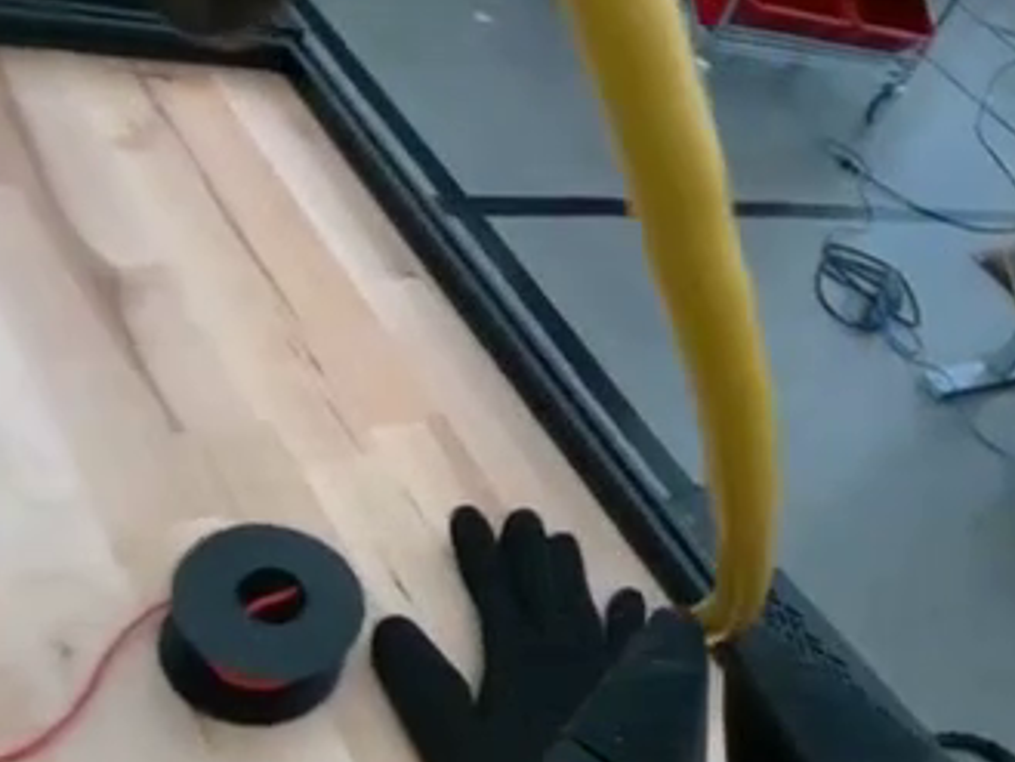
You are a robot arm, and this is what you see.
- Please work out how wide the small black spool is. I need it in cm.
- 6.1 cm.
- How much distance separates the camera from the small black spool (cm)?
- 35.6 cm.
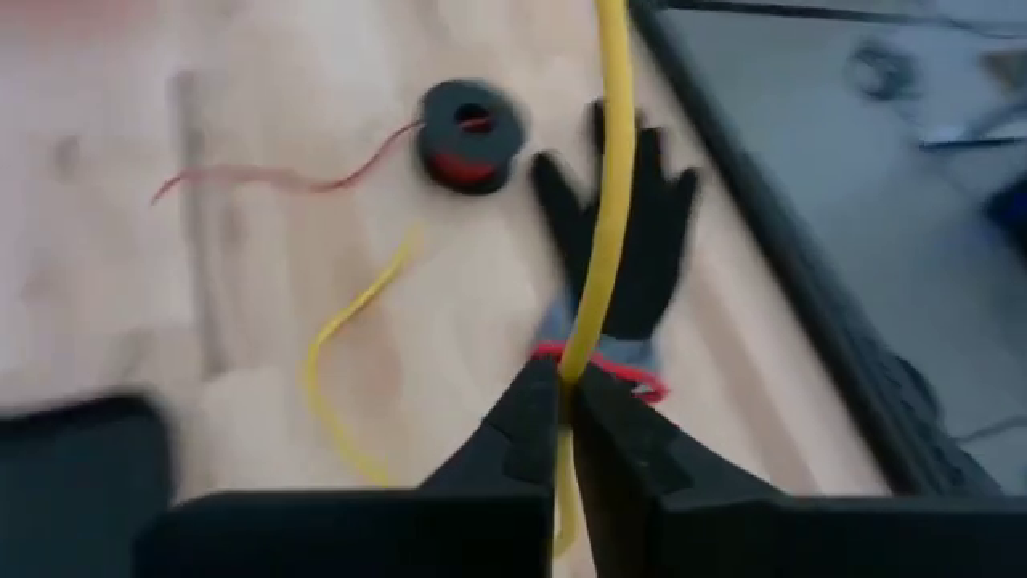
- How much distance separates the camera from the small black spool (cm)?
- 31.8 cm.
